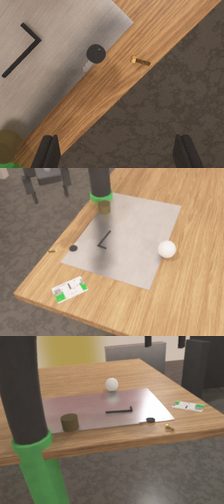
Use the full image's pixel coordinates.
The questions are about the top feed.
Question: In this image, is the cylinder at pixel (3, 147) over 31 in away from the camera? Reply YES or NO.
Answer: NO

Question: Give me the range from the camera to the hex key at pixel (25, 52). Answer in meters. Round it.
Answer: 0.30 m

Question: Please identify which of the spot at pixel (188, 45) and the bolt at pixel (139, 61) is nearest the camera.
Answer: The bolt at pixel (139, 61)

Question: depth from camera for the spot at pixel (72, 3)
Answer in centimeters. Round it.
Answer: 27 cm

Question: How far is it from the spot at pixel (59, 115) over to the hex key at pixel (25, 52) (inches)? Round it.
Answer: 4 in

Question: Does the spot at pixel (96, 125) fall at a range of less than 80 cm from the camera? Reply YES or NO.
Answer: NO

